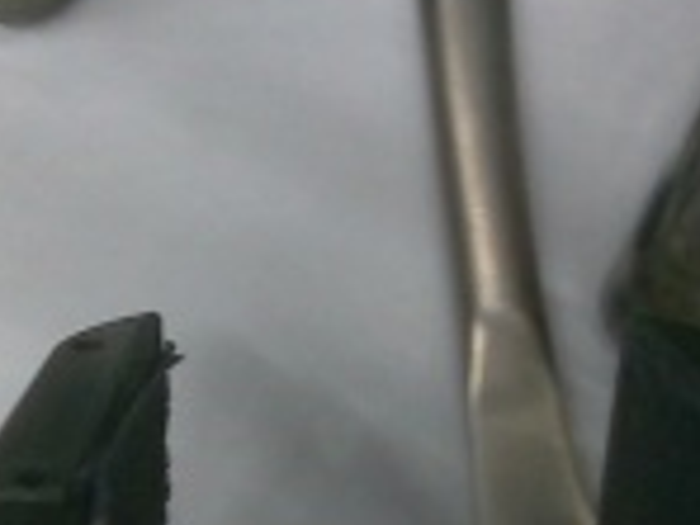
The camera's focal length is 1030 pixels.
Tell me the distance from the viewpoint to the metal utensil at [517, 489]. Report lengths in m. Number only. 0.117
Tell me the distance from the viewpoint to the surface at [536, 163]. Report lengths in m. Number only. 0.141
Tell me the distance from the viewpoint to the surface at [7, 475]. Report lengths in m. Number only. 0.069
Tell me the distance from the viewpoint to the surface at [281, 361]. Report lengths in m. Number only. 0.129
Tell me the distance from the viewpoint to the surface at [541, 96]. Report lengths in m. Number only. 0.146
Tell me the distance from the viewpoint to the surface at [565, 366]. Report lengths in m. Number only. 0.129
